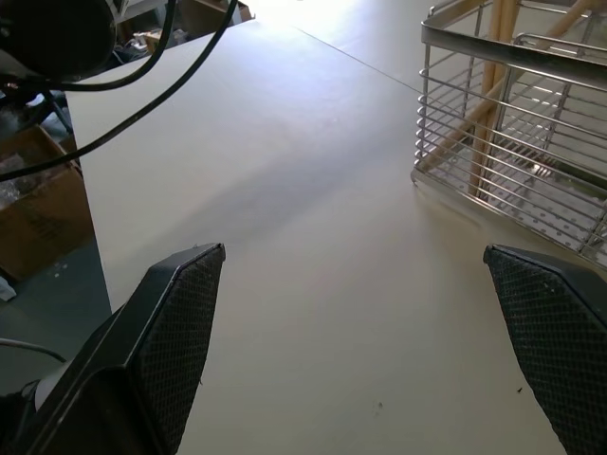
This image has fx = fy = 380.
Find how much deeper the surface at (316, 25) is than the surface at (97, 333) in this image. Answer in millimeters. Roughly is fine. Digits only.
597
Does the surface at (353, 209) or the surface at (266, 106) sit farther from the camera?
surface at (266, 106)
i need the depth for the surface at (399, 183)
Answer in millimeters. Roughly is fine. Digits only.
351
